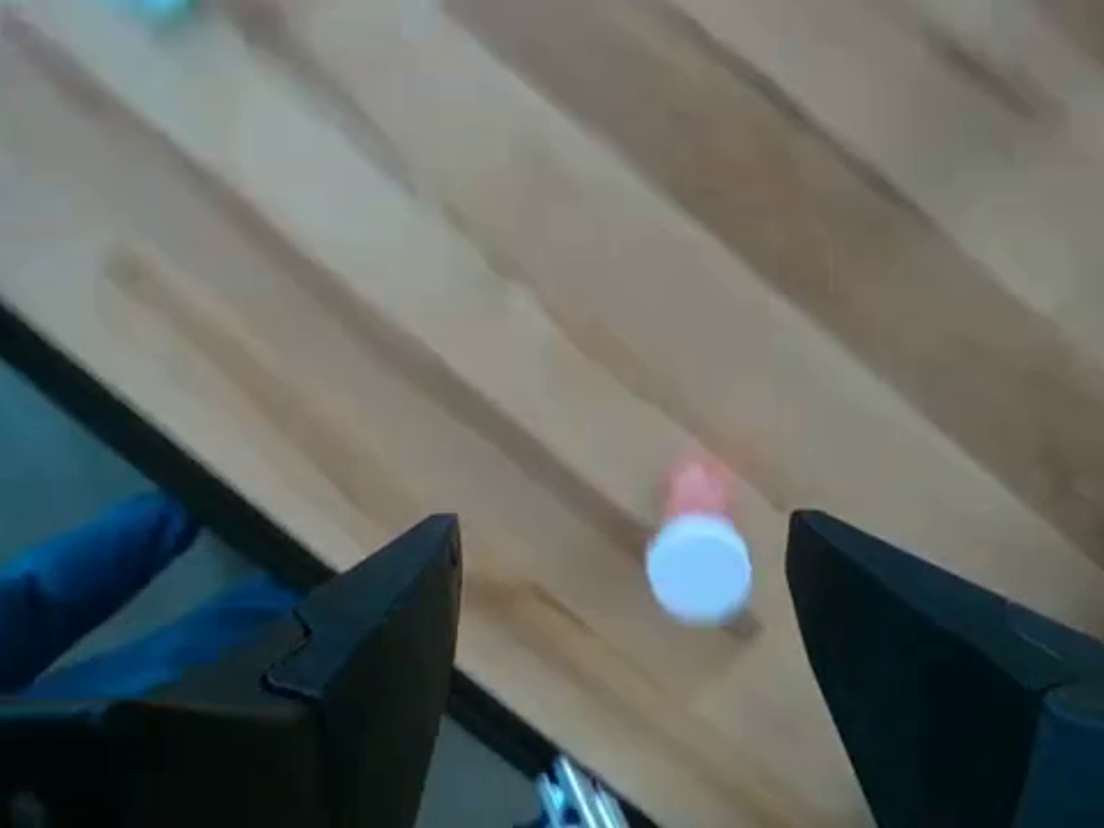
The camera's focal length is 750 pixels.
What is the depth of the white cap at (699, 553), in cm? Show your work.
Real size ≈ 3.2 cm
Edge pixels: (699, 514), (699, 624)
Apparent size = 624 - 514 = 110 px
Depth = focal length × real size / apparent size = 750 × 3.2 / 110 = 21.8 cm
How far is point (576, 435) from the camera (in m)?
0.26
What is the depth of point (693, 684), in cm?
28.7
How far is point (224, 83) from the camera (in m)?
0.24
